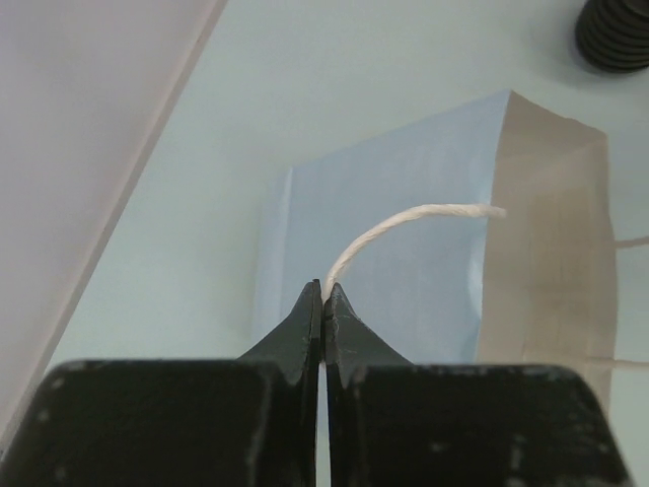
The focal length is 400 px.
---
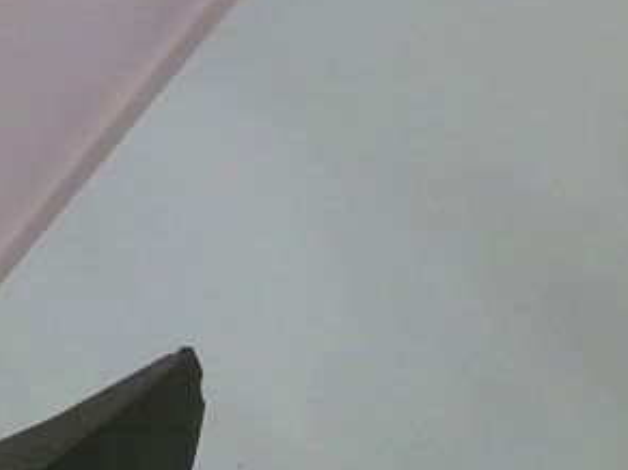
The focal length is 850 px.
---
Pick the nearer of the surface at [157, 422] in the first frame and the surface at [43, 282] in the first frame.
It looks like the surface at [157, 422] in the first frame is nearer.
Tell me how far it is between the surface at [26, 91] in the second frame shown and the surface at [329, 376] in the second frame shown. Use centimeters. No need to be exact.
That's roughly 28 cm.
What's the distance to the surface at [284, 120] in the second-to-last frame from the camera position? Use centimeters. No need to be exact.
Roughly 51 cm.
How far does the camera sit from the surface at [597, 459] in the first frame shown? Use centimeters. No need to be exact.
Roughly 3 cm from the viewpoint.
